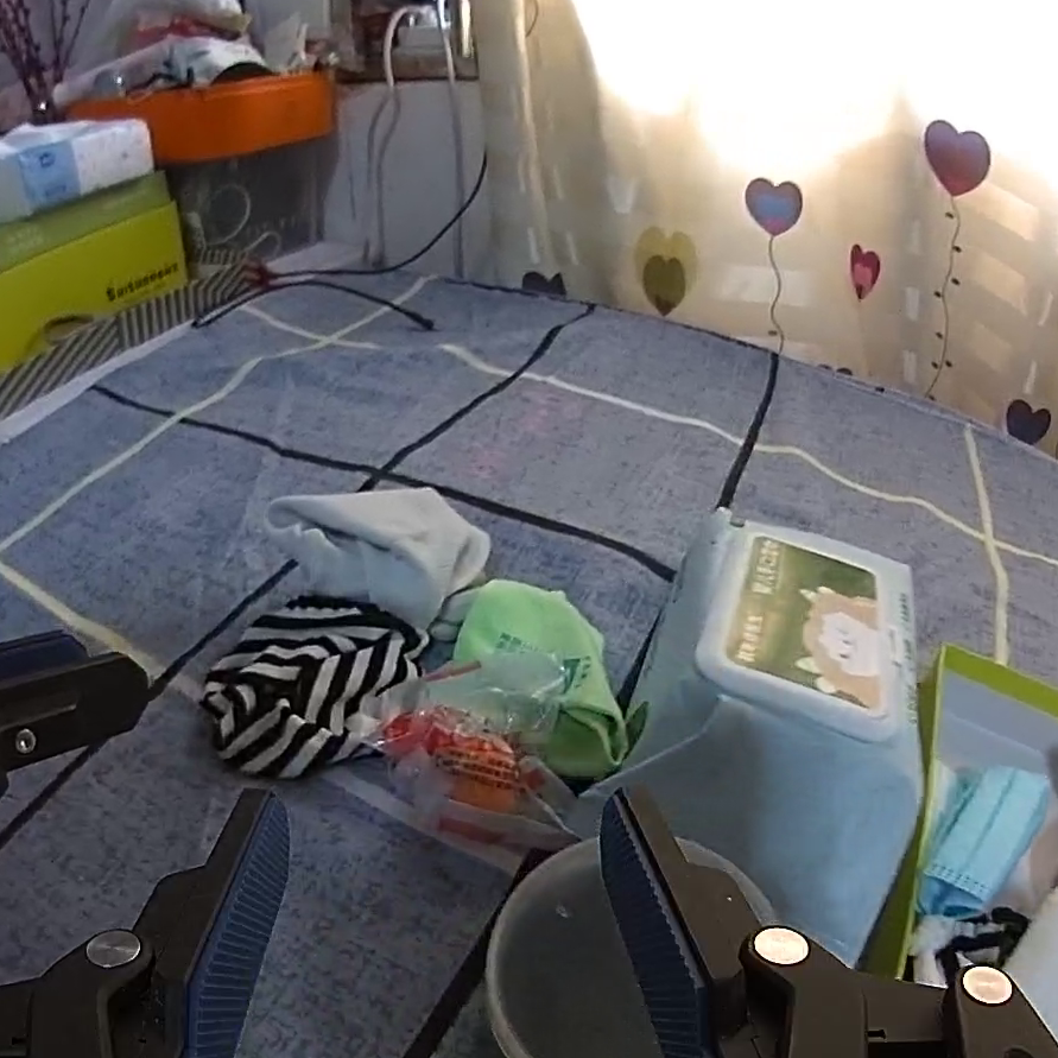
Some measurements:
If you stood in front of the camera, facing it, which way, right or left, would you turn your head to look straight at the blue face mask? left
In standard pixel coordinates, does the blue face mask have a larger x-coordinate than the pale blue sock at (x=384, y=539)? yes
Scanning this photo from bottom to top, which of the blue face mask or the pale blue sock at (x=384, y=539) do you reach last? the pale blue sock
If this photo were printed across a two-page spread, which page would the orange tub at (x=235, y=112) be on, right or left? left
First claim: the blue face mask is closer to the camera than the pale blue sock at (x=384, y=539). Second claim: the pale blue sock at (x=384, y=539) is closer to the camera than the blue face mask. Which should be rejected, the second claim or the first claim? the second claim
